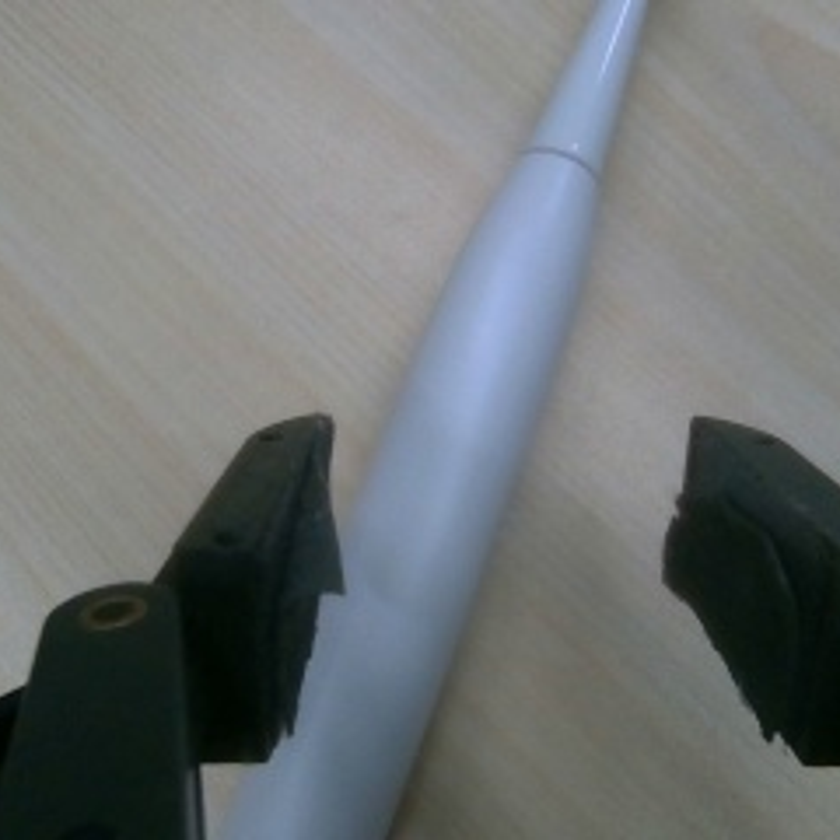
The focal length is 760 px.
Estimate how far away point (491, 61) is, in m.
0.159
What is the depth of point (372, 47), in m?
0.161
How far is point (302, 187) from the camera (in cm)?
15.7
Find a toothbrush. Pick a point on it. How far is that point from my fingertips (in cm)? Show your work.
Where the fingertips would meet: pixel (496, 464), depth ≈ 11.2 cm
Toothbrush: pixel (320, 796), depth ≈ 11.0 cm
Ahead = object depth - fingertip depth = 11.0 - 11.2 = -0.2 cm
Right of the fingertips ≈ -2.6 cm
Down from the fingertips ≈ 4.8 cm
Straight-line distance = sqrt(ahead^2 + right^2 + down^2) = sqrt((-0.2)^2 + (-2.6)^2 + 4.8^2) = 5.5 cm
